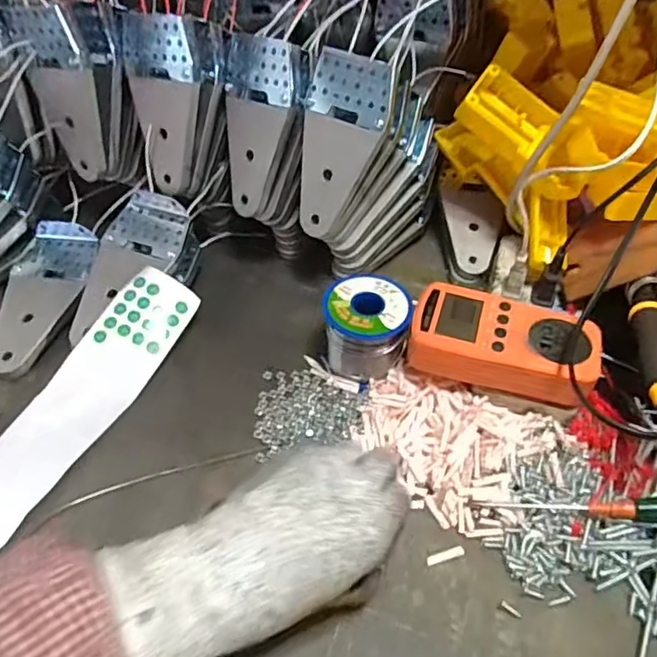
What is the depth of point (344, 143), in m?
0.437
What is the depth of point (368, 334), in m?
0.413
